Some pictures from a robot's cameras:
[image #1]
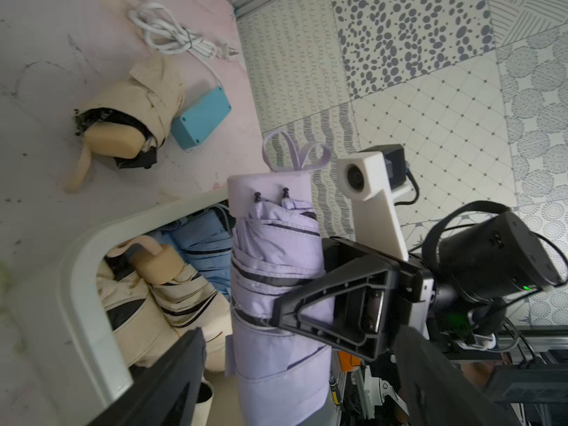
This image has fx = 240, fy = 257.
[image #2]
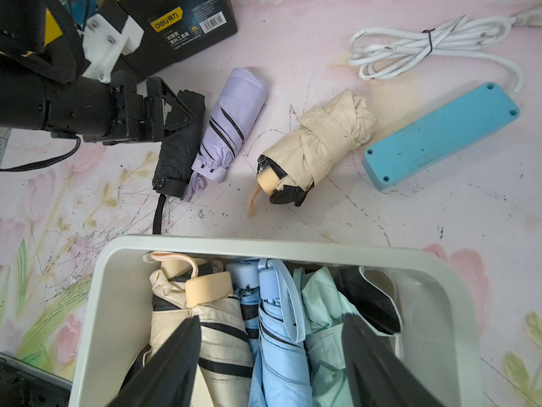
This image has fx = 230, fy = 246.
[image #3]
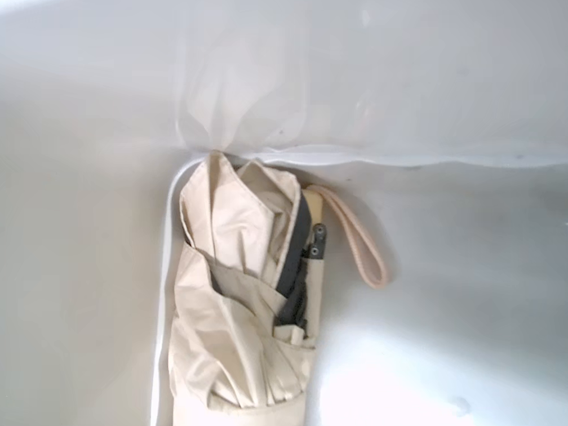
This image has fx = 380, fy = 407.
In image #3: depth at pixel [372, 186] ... 18.7 centimeters
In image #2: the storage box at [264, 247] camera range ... 17.3 centimeters
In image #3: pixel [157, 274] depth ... 17.4 centimeters
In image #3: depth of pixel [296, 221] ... 15.3 centimeters
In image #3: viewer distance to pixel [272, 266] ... 15.2 centimeters
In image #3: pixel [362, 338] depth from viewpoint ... 18.2 centimeters
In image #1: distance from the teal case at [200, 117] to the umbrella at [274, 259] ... 35.8 centimeters
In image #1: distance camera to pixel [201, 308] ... 23.1 centimeters
